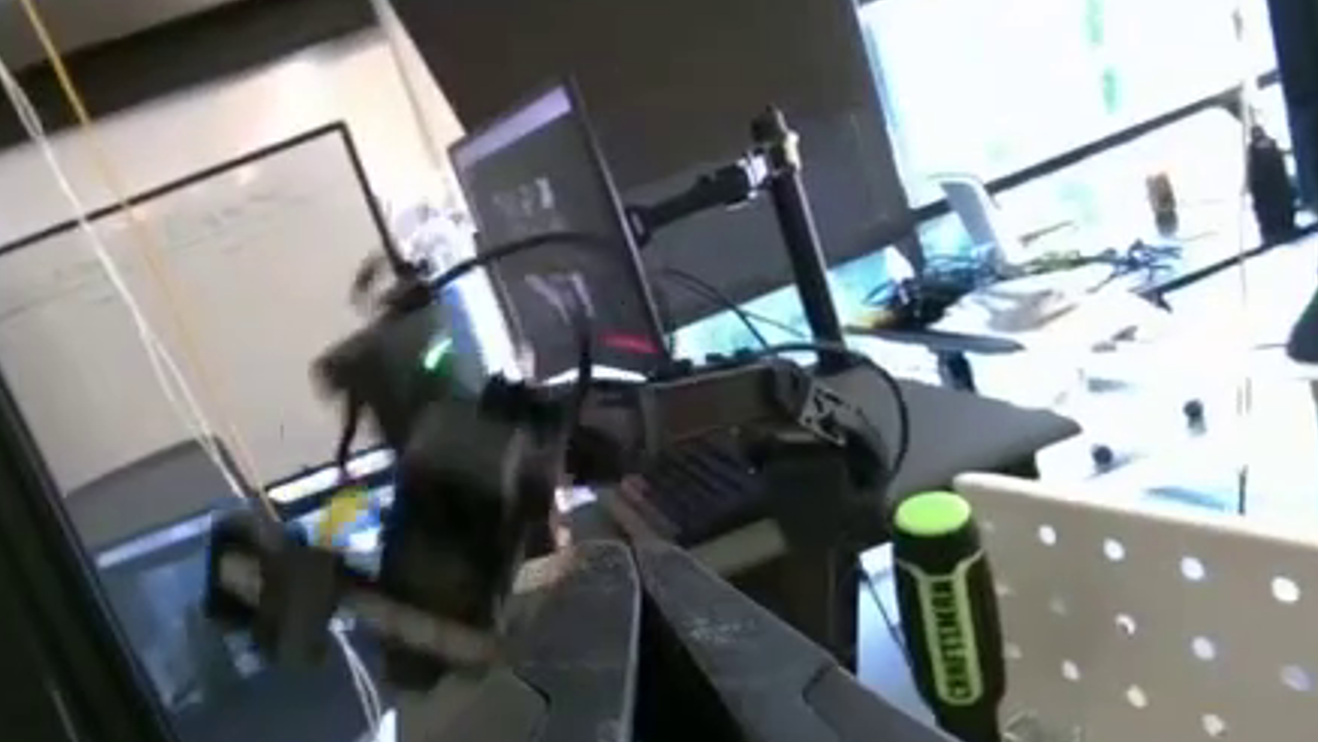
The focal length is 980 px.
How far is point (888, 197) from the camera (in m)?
3.462
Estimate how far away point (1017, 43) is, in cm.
346.9
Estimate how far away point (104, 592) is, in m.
0.510
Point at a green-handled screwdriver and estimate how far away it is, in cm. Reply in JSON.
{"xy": [942, 580], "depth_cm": 29.0}
